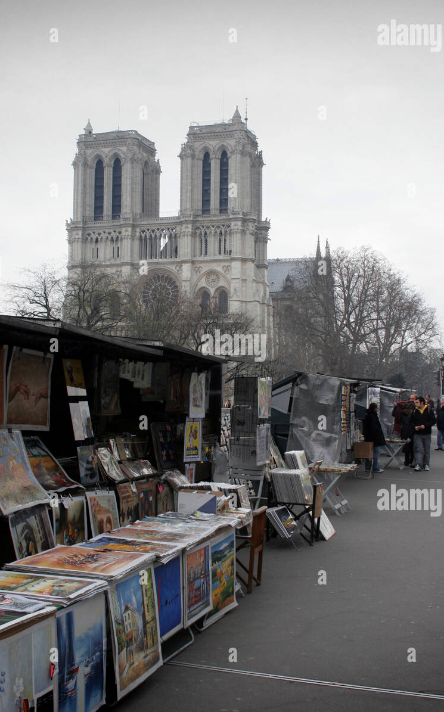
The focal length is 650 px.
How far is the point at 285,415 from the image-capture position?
1459 centimetres

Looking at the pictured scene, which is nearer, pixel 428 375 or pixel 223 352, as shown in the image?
pixel 223 352

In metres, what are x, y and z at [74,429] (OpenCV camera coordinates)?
(-1.43, 0.71, 6.32)

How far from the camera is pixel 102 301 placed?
111 ft

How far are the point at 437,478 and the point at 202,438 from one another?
8.83m

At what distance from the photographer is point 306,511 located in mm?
8880

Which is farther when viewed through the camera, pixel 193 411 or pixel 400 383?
pixel 400 383

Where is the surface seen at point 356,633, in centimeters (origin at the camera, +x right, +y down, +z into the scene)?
(110, 226, 525)

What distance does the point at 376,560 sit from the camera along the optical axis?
7.78 meters

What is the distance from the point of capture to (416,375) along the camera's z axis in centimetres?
5587

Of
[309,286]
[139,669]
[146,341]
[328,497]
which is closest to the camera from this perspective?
[139,669]

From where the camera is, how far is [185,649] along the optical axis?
495 centimetres

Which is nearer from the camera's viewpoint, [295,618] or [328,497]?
[295,618]

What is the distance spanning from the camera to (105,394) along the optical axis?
743cm

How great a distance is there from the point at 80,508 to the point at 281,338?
159ft

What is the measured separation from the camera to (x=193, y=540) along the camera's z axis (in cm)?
508

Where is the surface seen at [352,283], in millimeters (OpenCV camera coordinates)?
(9212, -5125, 46123)

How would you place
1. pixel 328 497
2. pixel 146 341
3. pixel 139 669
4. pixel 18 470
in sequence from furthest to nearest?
pixel 328 497
pixel 146 341
pixel 18 470
pixel 139 669

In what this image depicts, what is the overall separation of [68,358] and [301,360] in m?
42.2

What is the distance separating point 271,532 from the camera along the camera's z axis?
31.3 ft

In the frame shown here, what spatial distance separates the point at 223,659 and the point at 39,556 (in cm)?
155

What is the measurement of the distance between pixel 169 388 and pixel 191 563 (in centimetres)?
377

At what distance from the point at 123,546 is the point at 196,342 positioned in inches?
1451
